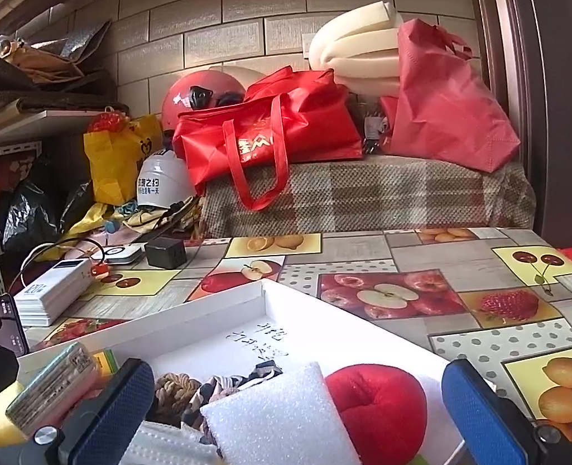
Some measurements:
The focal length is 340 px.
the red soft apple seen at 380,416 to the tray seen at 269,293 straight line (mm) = 208
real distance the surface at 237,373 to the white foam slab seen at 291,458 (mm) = 151
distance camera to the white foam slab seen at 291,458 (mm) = 118
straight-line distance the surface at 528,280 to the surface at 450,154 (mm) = 336
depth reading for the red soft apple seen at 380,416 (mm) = 149
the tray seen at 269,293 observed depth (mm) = 344
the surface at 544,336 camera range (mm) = 248
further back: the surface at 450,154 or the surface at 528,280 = surface at 450,154
